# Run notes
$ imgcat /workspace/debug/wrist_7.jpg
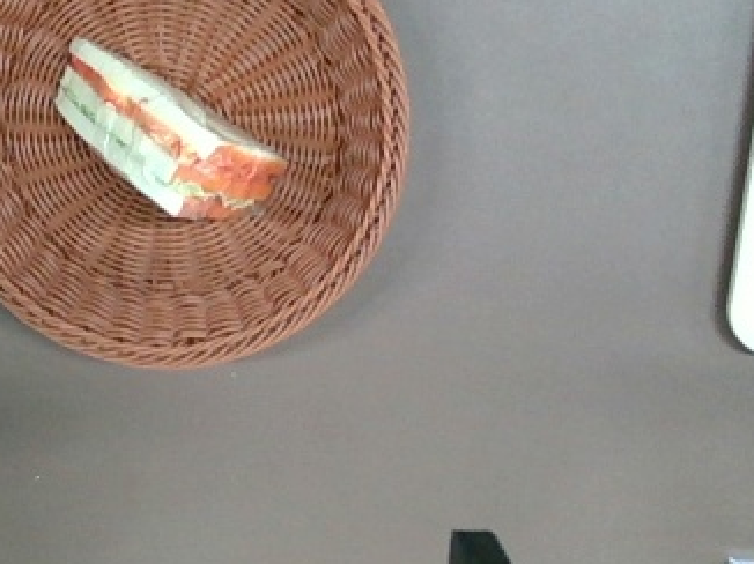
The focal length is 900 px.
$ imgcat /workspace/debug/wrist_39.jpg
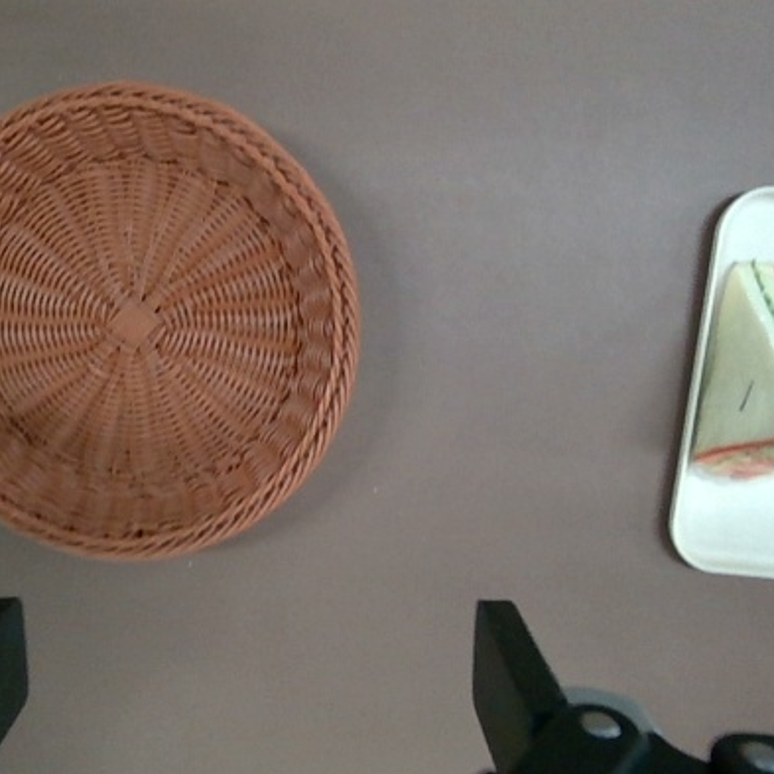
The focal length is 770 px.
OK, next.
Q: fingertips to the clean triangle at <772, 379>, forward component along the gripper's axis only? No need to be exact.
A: 30 centimetres
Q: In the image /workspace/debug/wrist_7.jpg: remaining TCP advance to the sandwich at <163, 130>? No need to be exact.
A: 33 centimetres
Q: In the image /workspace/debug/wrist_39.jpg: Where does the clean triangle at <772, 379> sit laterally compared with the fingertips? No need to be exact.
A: 29 centimetres to the right
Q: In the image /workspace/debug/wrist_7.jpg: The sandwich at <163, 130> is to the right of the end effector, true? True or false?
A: false
